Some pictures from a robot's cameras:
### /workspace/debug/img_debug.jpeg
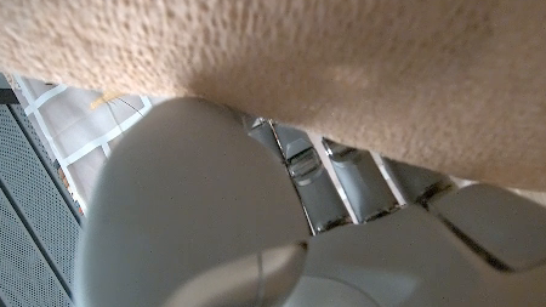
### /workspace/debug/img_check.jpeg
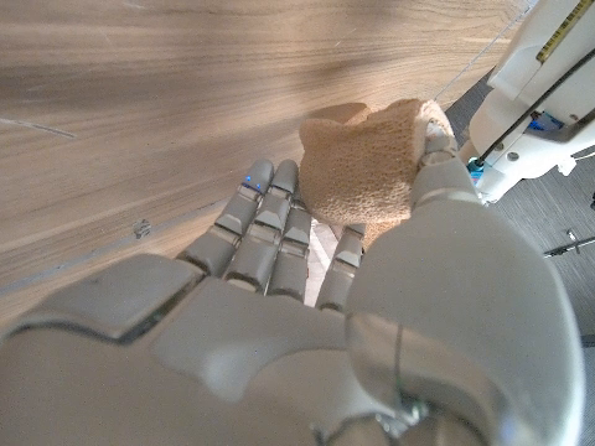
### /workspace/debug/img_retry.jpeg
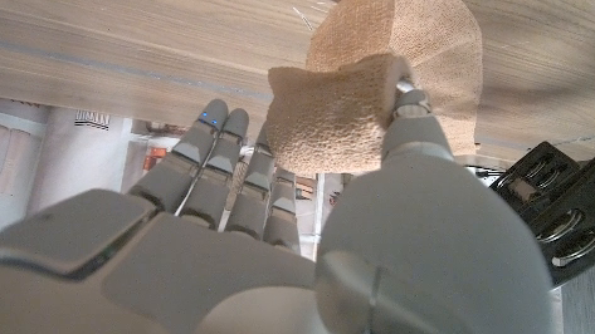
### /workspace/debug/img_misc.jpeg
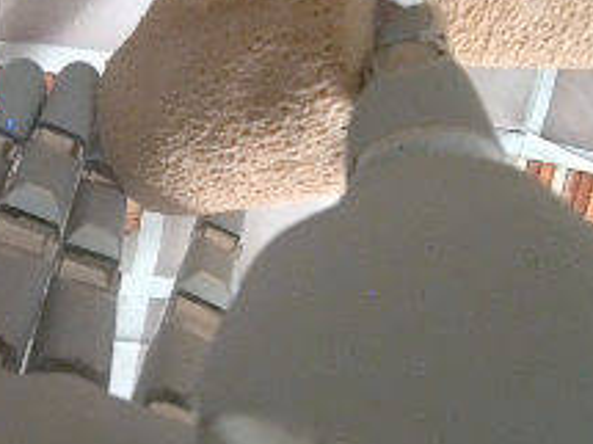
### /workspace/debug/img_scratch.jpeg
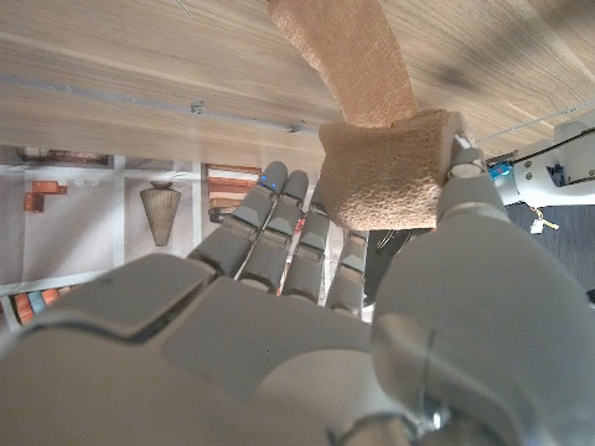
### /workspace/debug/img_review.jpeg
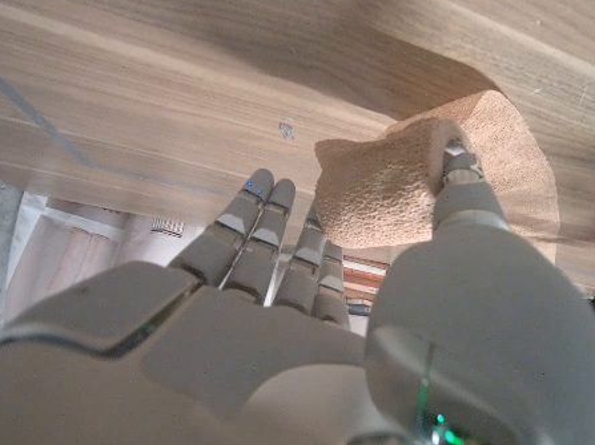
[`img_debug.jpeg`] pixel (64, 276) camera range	123.2 cm
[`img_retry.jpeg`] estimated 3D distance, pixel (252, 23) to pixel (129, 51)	18.4 cm
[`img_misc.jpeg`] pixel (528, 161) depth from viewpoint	60.7 cm
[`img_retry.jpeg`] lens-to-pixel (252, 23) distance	29.2 cm
